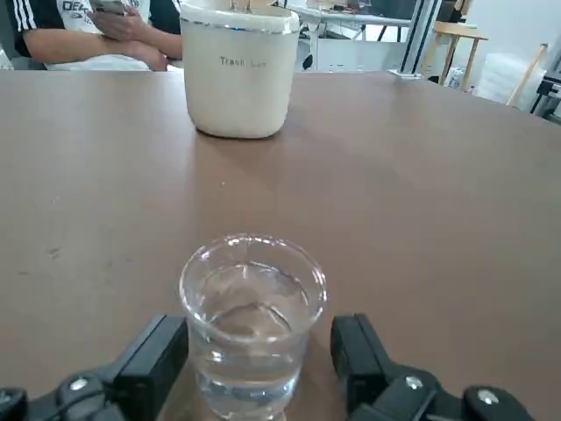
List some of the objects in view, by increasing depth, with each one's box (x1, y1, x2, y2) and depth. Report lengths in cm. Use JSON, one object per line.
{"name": "white trash can", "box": [181, 0, 299, 139], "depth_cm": 35.5}
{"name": "wooden stool", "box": [422, 21, 488, 91], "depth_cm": 232.2}
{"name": "white desk", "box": [287, 0, 410, 71], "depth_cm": 247.9}

